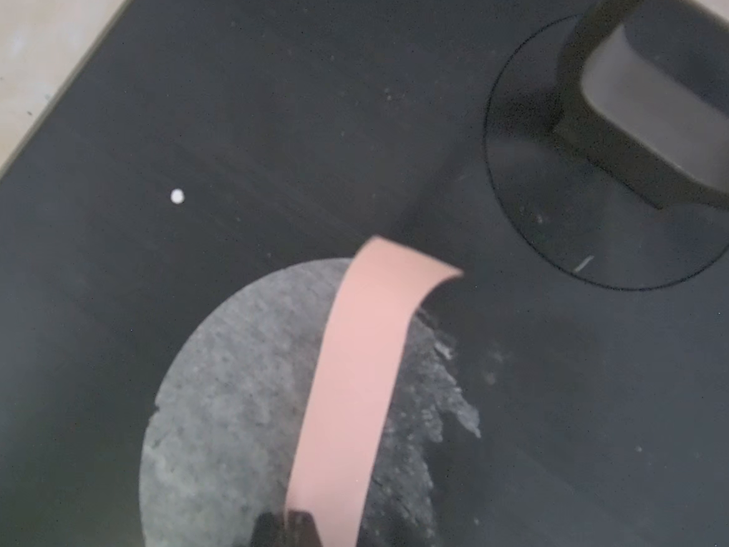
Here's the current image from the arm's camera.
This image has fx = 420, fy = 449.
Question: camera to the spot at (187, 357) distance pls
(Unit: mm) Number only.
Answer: 99

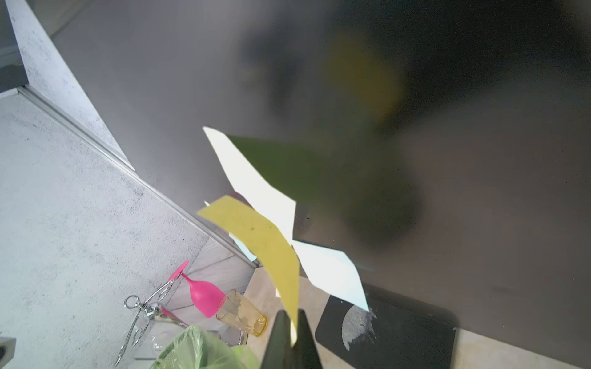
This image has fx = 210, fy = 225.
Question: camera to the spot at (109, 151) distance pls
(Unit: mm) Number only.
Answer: 677

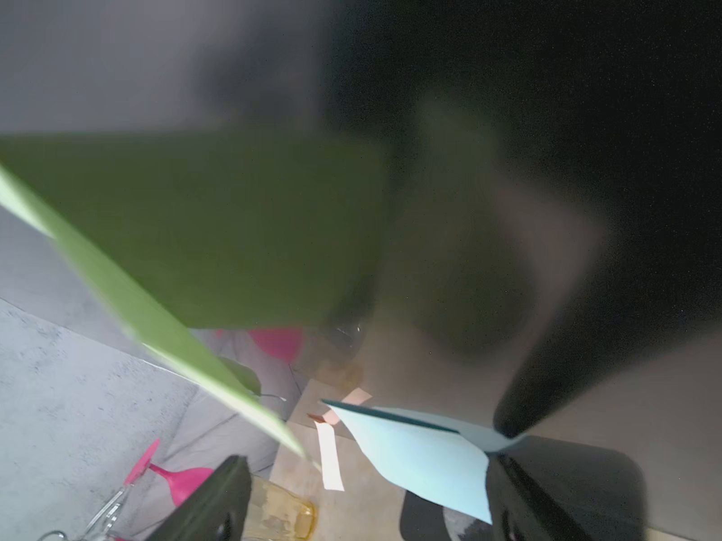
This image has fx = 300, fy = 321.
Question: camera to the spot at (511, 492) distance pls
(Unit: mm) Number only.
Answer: 72

